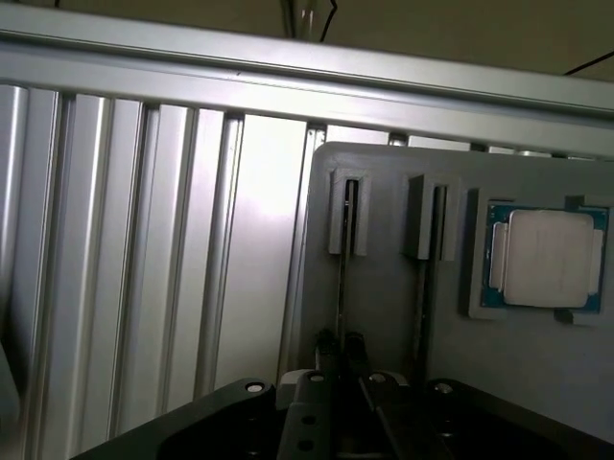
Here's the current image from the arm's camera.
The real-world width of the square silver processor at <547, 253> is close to 5 cm.
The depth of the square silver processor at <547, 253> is 17 cm.
